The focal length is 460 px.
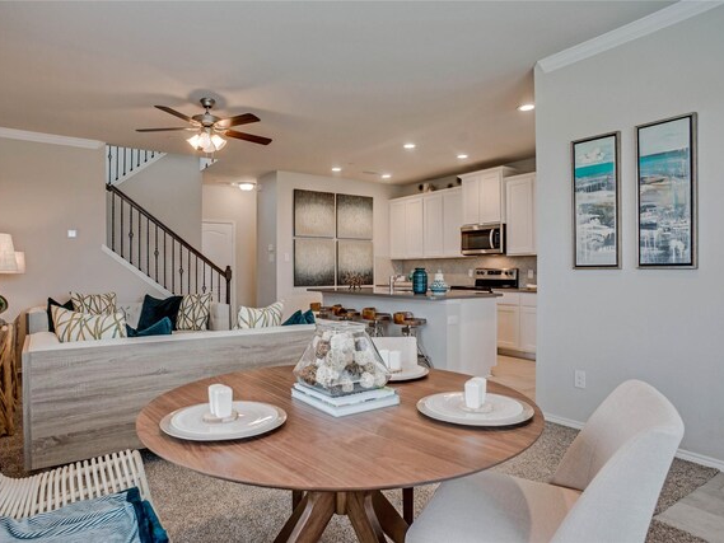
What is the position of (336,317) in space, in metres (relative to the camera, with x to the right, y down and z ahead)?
(-0.32, 0.57, 5.66)

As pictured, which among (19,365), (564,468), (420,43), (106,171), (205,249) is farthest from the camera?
(205,249)

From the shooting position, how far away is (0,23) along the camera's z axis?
2752mm

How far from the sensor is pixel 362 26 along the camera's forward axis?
2848 mm

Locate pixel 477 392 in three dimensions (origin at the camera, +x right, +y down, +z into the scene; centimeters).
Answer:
(34, 35, 134)

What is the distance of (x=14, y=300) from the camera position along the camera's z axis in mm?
4958

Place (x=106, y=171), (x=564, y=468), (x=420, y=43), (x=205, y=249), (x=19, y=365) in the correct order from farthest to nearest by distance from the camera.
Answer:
(x=205, y=249) > (x=106, y=171) > (x=19, y=365) > (x=420, y=43) > (x=564, y=468)

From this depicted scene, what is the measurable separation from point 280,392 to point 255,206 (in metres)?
7.83

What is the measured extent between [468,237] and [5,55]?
5539mm

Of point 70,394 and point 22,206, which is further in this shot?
point 22,206

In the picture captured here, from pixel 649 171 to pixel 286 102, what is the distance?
2922mm

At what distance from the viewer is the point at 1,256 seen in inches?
133

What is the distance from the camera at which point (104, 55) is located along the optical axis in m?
3.16

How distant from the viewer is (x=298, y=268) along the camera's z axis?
23.5ft

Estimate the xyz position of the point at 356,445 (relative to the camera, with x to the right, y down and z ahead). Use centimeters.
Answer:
(-1, 43, 113)

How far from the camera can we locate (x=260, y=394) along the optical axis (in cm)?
155

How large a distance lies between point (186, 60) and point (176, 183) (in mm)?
3643

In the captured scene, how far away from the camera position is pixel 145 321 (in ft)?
17.2

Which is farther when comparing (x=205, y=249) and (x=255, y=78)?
(x=205, y=249)

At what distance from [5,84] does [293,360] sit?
3270 millimetres

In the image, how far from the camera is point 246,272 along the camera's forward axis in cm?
882

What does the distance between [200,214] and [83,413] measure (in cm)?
464

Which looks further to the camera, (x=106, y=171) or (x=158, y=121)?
(x=106, y=171)
